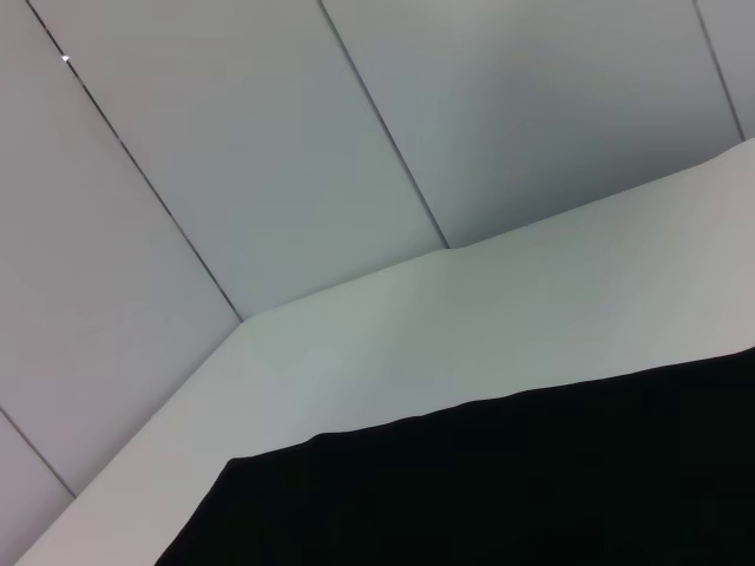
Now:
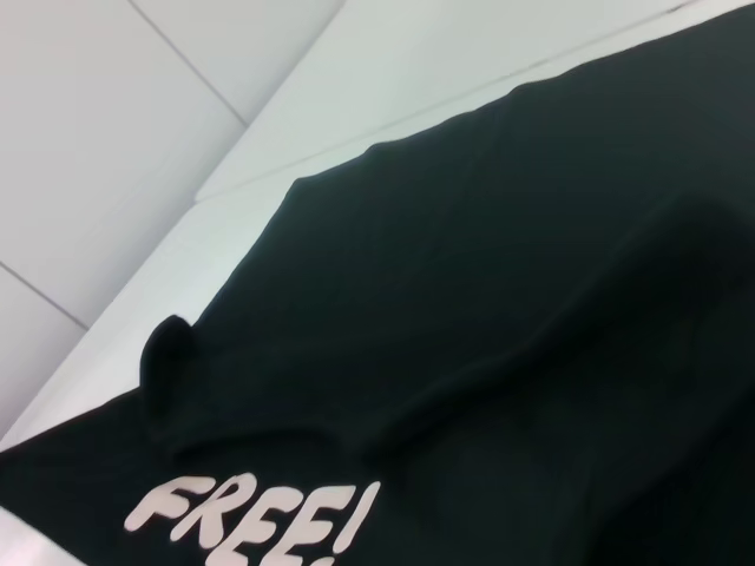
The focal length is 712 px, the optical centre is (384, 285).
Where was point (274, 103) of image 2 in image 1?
[111, 476]
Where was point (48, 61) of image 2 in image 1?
out of view
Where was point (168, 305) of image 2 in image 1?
out of view
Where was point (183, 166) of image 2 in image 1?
out of view
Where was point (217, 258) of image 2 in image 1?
out of view
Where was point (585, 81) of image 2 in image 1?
out of view
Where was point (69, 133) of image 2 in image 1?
out of view
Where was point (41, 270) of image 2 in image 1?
out of view
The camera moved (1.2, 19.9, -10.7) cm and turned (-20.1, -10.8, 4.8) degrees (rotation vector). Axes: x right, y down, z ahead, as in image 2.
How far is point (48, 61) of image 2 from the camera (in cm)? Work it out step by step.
Same point in image 1: out of view, so can't triangulate
Depth ≈ 92.9 cm
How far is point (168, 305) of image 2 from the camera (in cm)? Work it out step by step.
Same point in image 1: out of view, so can't triangulate
Depth ≈ 75.3 cm
